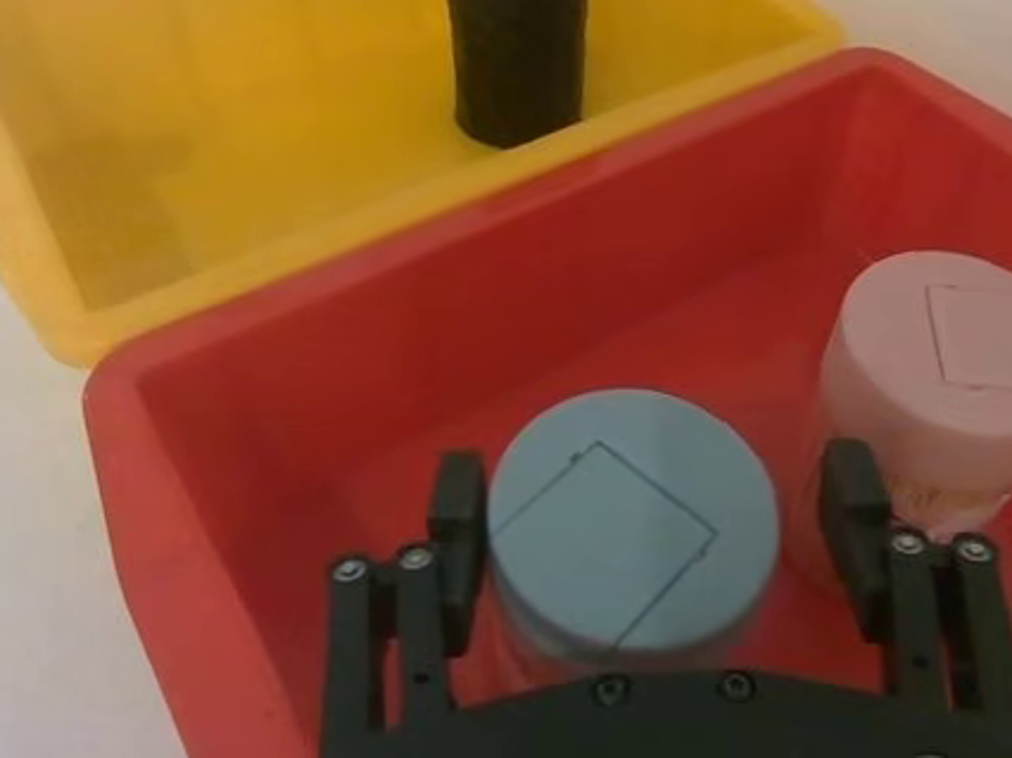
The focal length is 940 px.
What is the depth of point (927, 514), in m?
0.194
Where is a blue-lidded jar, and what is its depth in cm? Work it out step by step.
Location: (625, 526)
Edges: (487, 534), (778, 514)
Size in the image = √((778 - 487)² + (534 - 514)²) = 292 px
Real size ≈ 5.1 cm
Depth = focal length × real size / size in the image = 940 × 5.1 / 292 = 16.4 cm
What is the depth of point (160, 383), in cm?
18.9
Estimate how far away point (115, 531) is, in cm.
16.4
